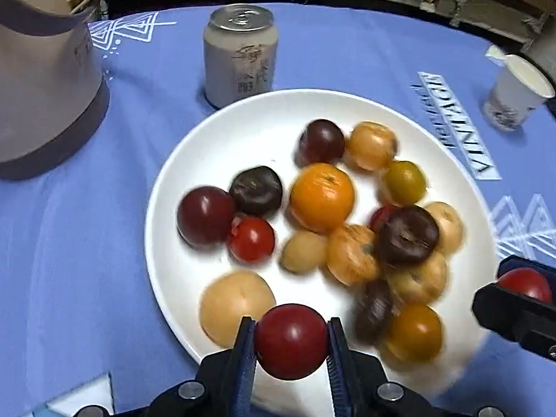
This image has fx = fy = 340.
true width of the small red tomato at <291, 345>: 2.4 cm
the orange at <322, 192> width (real): 4.2 cm
farther of the orange at <322, 192> and the paper cup: The paper cup
